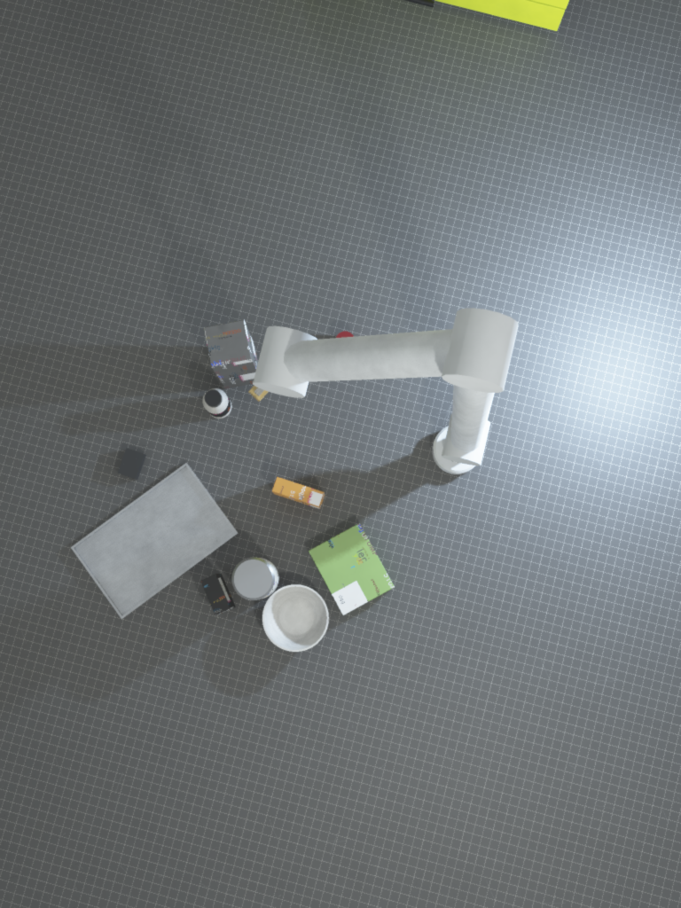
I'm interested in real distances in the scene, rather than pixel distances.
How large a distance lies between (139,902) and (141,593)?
0.54 meters

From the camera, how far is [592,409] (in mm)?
1892

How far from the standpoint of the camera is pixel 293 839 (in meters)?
1.81

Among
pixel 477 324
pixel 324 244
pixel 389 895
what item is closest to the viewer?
pixel 477 324

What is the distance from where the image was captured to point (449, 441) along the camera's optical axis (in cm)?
171.1

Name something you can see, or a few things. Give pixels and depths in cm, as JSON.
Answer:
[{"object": "bowl", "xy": [295, 618], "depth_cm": 184.7}, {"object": "bottle", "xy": [216, 403], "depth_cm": 180.1}]

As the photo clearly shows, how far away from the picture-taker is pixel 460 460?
172.6 cm

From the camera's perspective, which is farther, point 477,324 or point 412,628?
point 412,628

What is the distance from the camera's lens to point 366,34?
1.98 m

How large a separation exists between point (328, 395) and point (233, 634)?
0.47m

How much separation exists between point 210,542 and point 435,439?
0.45 meters

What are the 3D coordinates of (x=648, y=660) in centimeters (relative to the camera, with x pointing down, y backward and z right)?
(37.1, -183.9, 55.5)

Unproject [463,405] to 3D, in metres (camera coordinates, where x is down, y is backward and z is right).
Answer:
(-0.062, -1.300, 0.156)

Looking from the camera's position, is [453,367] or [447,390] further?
[447,390]

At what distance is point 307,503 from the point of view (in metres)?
1.82

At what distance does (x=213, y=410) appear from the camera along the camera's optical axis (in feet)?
5.98

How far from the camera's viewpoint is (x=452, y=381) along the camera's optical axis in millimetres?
1110

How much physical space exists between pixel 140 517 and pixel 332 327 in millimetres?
501
